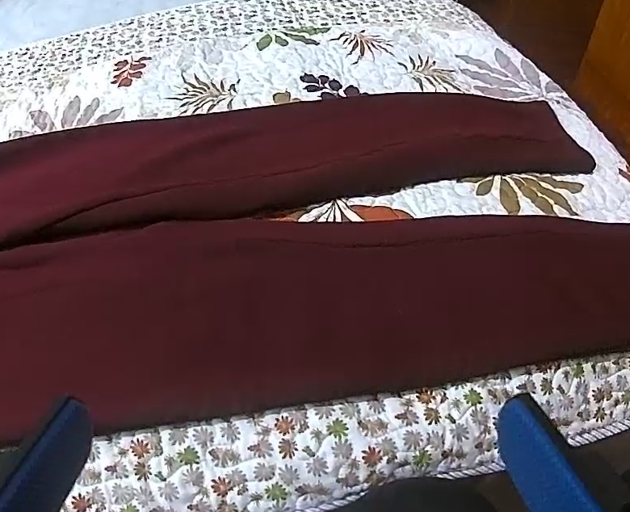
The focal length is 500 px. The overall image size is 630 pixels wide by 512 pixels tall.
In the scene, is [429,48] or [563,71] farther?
[563,71]

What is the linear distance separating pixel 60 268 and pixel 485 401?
12.92 inches

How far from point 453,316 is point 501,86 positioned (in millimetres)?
365

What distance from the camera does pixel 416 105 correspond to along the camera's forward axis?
0.50 metres

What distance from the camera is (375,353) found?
32.4 centimetres

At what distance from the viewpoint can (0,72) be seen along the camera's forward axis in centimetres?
63.5

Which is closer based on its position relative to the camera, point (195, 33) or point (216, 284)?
point (216, 284)

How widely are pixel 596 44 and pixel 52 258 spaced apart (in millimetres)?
1768

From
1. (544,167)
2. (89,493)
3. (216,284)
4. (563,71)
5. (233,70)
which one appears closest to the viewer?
(89,493)

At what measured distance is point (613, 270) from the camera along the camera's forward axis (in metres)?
0.38

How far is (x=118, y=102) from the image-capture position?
1.731 feet

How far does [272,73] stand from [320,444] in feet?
1.40

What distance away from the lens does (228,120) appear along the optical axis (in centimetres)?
47.9

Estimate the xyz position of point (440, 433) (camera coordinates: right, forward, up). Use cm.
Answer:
(8.1, 29.7, -11.3)

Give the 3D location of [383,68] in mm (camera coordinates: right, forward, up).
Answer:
(84, 569, 227)

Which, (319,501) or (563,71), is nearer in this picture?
(319,501)

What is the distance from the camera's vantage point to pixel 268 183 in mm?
417

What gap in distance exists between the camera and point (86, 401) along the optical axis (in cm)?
29.3

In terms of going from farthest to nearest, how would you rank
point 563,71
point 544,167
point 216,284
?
point 563,71, point 544,167, point 216,284

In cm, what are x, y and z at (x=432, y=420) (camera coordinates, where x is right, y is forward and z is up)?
(7.6, 30.2, -10.5)

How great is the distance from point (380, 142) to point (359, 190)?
6.2 cm

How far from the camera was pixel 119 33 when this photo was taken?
0.68m

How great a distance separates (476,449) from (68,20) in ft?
2.98
